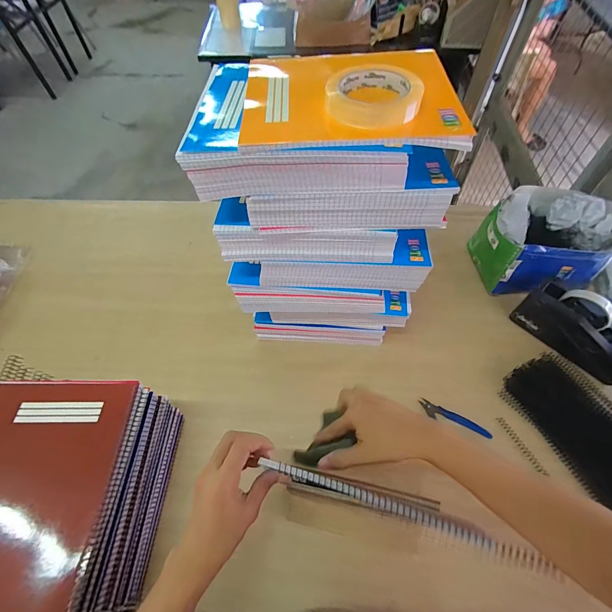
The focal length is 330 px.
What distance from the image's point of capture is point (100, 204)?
890mm

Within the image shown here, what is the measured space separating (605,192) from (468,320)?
0.61m

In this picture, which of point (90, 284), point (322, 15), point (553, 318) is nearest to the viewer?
point (553, 318)

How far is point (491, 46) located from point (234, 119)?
193.8 cm

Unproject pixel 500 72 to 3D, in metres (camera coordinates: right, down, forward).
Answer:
(0.975, -1.169, 1.647)

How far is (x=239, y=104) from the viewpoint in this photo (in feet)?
1.32

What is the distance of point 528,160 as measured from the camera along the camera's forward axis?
1.30m

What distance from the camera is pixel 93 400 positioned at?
0.45 m

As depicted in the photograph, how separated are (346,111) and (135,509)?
0.56 metres

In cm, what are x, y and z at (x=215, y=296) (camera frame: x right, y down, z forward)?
(-20.0, -2.1, 73.0)

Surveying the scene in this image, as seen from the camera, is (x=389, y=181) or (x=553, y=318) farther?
(x=553, y=318)

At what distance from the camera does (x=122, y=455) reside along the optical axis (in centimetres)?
41.7

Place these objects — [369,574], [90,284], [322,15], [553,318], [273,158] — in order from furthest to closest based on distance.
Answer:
[322,15] → [90,284] → [553,318] → [369,574] → [273,158]

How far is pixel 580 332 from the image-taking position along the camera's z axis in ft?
1.96

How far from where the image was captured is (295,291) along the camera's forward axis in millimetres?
555

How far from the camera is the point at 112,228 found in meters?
0.86

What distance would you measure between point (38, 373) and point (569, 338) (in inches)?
37.01

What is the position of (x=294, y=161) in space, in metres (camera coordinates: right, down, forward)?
(-0.012, -0.157, 0.356)

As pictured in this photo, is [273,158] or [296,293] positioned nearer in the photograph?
[273,158]

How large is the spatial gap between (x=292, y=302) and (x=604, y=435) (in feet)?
1.86

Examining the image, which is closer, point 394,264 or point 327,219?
point 327,219

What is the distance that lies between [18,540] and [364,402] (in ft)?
1.35

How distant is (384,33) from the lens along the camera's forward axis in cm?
181.6
